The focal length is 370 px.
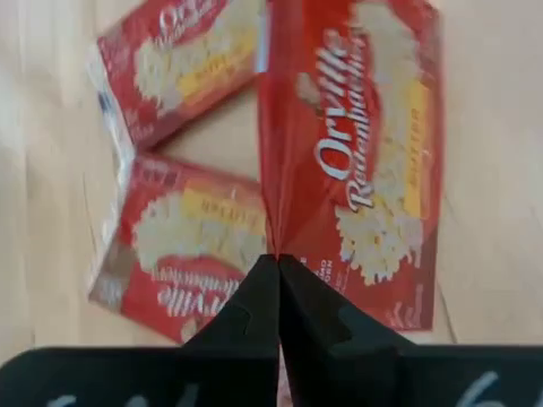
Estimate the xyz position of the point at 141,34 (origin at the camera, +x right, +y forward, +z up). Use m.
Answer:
(-0.091, 0.250, 0.119)

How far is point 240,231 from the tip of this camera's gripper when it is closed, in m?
0.095

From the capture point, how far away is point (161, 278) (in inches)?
8.40

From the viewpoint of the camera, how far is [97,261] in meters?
0.247

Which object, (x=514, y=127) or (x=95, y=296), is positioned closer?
(x=514, y=127)

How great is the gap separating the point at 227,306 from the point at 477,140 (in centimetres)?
16.5

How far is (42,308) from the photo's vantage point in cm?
25.9

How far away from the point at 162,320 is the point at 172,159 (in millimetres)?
98

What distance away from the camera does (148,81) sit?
24.3 cm

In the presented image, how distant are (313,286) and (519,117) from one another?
0.512 feet

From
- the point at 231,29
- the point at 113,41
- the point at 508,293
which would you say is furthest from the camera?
the point at 113,41

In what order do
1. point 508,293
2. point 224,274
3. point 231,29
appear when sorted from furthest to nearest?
point 231,29, point 224,274, point 508,293

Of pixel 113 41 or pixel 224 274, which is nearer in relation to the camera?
pixel 224 274

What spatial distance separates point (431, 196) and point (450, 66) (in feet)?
0.234

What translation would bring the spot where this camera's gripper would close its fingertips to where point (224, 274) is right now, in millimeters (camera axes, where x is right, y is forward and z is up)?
(-29, 92, -20)

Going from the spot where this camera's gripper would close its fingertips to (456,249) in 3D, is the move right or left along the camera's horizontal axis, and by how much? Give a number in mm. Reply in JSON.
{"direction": "right", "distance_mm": 85}

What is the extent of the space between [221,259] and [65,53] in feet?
0.761

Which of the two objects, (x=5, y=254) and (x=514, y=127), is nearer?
(x=514, y=127)

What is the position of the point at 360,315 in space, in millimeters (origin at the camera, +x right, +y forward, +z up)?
(16, 70, -21)

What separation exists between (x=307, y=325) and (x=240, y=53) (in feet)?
0.631

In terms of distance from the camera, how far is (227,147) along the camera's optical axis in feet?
0.750

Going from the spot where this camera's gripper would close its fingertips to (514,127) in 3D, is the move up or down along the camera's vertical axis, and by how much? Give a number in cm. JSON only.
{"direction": "up", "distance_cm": 5.5}

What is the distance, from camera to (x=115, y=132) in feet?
0.835

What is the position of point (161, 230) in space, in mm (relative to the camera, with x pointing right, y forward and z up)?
(-68, 219, -16)

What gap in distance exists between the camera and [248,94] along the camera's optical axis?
229 millimetres

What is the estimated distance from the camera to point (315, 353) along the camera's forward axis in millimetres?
67

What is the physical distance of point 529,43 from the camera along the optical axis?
7.22 inches
